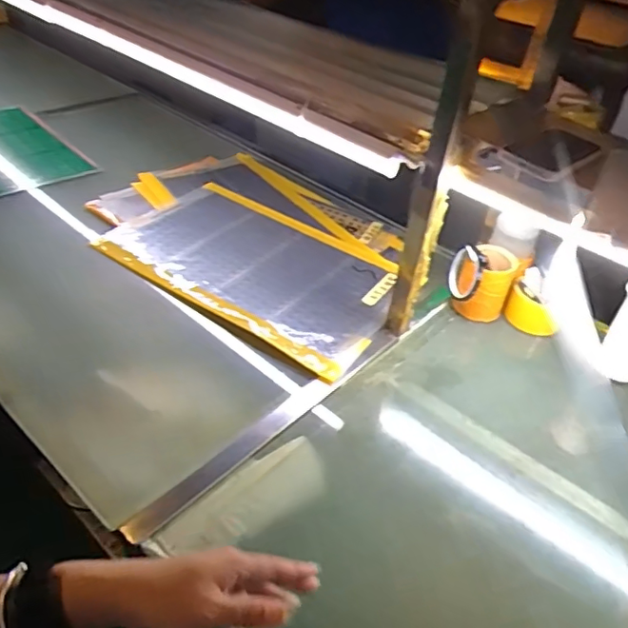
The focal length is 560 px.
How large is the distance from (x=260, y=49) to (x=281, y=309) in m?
0.494

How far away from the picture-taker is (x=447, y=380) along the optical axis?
80.0 centimetres

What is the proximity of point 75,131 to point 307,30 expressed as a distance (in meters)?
0.910

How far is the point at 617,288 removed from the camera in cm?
82.2

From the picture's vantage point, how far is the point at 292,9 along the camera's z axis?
1085 mm

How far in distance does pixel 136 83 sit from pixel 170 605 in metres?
1.298

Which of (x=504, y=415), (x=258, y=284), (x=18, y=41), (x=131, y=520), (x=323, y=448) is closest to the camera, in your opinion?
(x=131, y=520)

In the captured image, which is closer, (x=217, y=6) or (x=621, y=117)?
(x=217, y=6)

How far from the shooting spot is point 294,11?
3.567 ft

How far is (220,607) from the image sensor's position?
1.335 ft

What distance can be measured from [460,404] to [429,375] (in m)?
0.060

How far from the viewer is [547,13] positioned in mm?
830

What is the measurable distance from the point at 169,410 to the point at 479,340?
0.506m

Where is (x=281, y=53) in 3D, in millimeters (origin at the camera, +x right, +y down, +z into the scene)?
(-57, -455, 986)

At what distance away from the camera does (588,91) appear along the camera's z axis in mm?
1599

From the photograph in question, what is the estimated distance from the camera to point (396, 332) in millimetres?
863

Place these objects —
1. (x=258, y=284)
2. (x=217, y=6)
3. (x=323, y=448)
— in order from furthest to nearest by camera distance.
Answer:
(x=217, y=6) → (x=258, y=284) → (x=323, y=448)

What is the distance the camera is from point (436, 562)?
2.086ft

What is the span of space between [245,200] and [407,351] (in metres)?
0.436

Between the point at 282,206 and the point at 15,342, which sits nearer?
the point at 15,342

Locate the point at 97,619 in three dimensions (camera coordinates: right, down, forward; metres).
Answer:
(-0.151, 0.213, 0.393)

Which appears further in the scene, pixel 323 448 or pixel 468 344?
pixel 468 344

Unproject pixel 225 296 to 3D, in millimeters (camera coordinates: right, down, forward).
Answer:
(-137, -27, 869)
